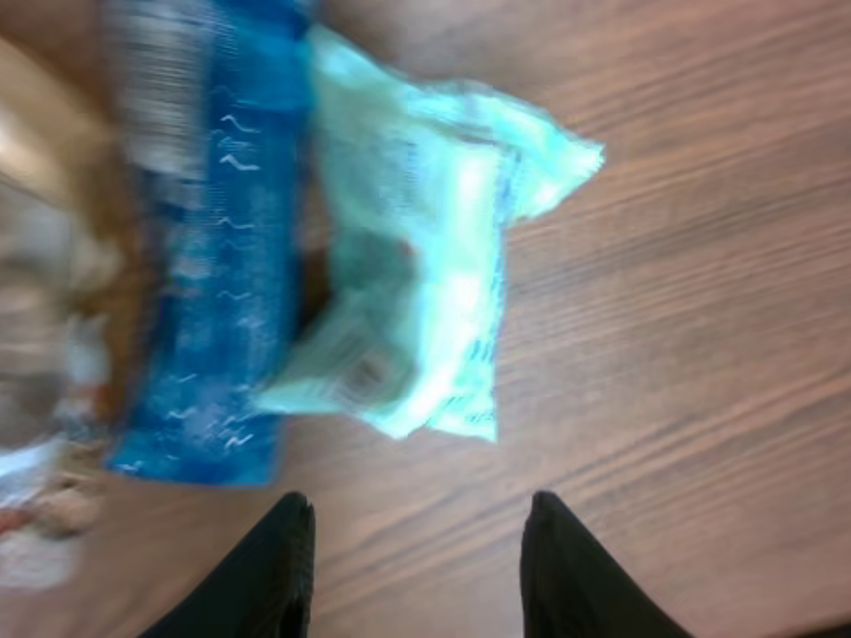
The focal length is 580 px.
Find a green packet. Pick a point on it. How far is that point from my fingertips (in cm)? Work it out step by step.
Where the fingertips would meet: at (404, 524), depth ~ 9.5 cm
Green packet: at (449, 162), depth ~ 14.7 cm
Forward = object depth - fingertip depth = 14.7 - 9.5 = 5.2 cm
Right of the fingertips ~ 1.1 cm
Down from the fingertips ~ -7.4 cm
Distance = sqrt(forward**2 + right**2 + down**2) = sqrt(5.2**2 + 1.1**2 + (-7.4)**2) = 9.1 cm
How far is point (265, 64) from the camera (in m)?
0.140
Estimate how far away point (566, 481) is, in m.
0.264
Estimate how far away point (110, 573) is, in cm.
26.4
